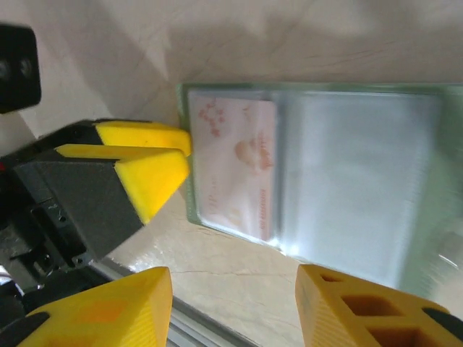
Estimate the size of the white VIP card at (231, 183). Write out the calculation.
Real span ≈ 8.7 cm
Edge pixels: (230, 231), (233, 99)
Span in the image = √((233 - 230)² + (231 - 99)²) = 132 px
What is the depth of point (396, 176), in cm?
12.4
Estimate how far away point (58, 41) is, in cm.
26.8
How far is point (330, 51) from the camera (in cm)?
13.2
